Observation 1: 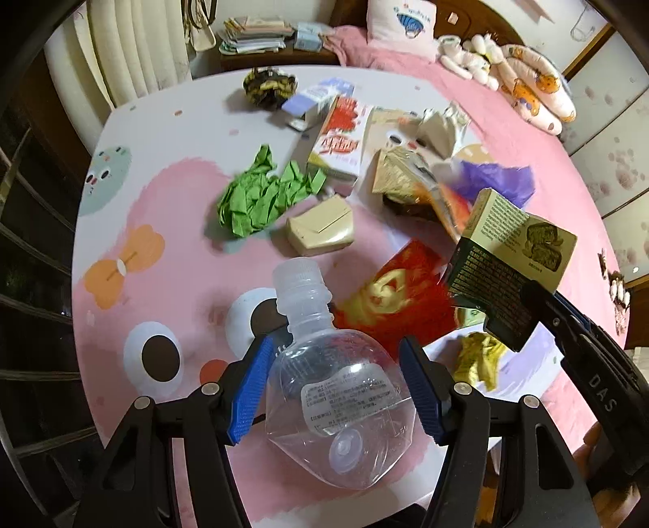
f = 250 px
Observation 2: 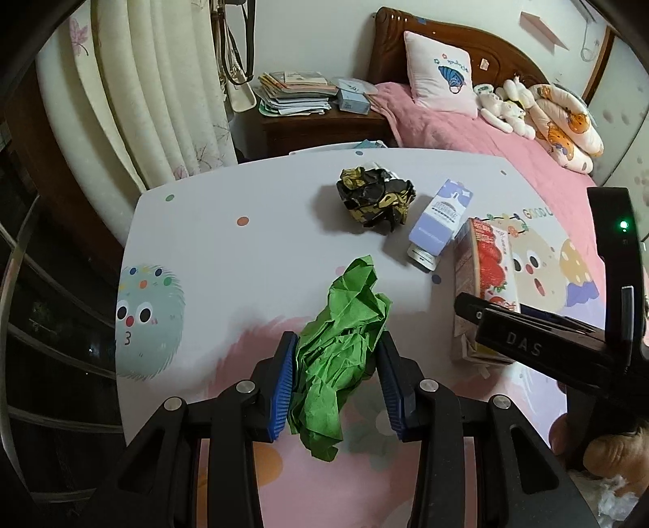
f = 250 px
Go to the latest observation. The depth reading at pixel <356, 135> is 82.9 cm.
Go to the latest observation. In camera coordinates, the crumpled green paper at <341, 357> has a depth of 10.1 cm.
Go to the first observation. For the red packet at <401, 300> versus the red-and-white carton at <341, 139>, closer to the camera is the red packet.
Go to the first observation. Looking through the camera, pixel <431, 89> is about 39.1 cm away.
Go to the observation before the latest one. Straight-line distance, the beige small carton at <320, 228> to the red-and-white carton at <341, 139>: 9.8 cm.
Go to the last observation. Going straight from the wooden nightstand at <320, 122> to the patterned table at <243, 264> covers 74.2 cm.
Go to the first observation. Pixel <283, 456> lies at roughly 16.1 cm from the camera.
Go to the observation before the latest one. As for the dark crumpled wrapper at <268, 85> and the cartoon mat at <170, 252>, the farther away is the dark crumpled wrapper.
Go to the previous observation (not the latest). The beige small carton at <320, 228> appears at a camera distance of 20.2 cm.
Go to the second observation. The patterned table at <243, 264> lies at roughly 22.5 cm from the camera.
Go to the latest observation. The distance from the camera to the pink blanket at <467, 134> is 70.9 cm.
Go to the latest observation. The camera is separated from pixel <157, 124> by 25.9 cm.
